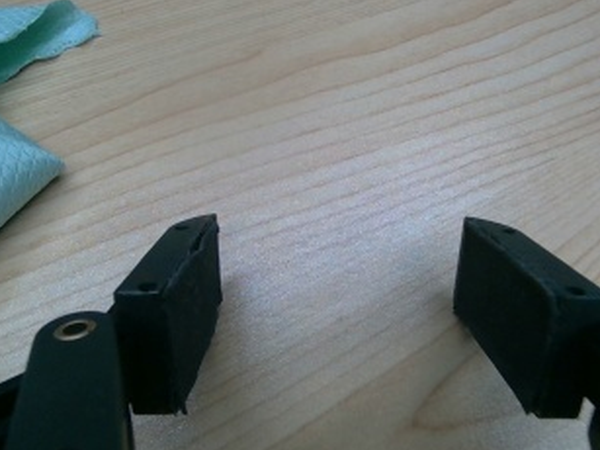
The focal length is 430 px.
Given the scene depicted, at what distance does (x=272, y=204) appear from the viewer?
12.1cm

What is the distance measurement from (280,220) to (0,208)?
0.236 feet

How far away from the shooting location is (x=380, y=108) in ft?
0.46

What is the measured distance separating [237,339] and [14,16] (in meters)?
0.14

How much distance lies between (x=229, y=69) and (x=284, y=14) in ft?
0.12

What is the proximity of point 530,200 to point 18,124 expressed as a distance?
0.529 feet

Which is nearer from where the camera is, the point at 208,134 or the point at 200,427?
the point at 200,427

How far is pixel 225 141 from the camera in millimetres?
133

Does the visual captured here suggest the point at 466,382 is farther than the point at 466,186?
No

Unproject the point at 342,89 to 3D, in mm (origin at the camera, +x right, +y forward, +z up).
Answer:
(15, 145, 47)

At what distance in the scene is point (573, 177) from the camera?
4.99 inches

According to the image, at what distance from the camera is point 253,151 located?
0.13m

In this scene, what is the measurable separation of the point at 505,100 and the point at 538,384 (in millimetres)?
105

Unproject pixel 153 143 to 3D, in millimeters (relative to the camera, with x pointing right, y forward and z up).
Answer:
(-46, 133, 25)

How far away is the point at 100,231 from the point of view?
4.59 inches

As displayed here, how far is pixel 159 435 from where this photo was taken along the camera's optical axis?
9.1 cm

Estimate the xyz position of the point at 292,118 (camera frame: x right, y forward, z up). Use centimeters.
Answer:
(-0.3, 13.8, 3.5)

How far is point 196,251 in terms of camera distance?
0.263ft

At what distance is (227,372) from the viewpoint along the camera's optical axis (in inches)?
3.86

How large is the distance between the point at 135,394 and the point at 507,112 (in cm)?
13.6

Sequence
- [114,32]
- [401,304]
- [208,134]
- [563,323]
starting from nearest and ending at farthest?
[563,323], [401,304], [208,134], [114,32]

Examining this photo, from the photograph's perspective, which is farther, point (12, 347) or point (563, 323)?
point (12, 347)

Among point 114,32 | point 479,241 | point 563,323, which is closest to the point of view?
point 563,323
